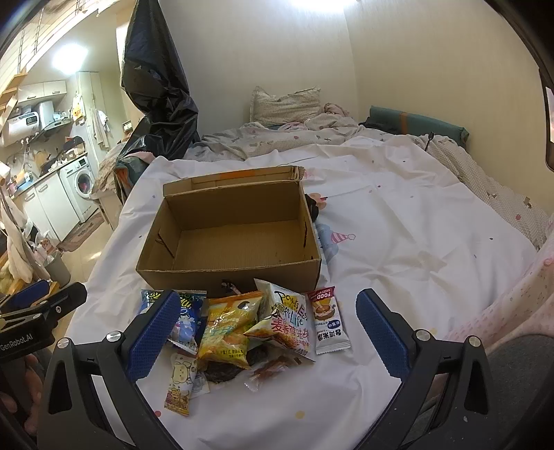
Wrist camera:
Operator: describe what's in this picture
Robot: An open, empty cardboard box sits on a white sheet with several colorful packets in front of it, with a kitchen area in the left background.
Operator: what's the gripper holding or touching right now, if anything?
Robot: Nothing, it looks empty.
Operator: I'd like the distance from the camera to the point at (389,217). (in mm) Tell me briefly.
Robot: About 415 mm from the camera.
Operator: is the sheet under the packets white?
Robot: Yes, the sheet under the packets is white.
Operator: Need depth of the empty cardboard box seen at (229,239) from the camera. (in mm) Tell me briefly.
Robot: About 445 mm.
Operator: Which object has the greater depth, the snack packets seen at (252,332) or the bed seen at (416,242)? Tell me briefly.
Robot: Looks like the bed.
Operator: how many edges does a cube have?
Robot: A cube has 12 edges.
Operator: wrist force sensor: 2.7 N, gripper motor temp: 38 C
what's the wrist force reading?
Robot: The wrist force sensor reads 2.7 N.
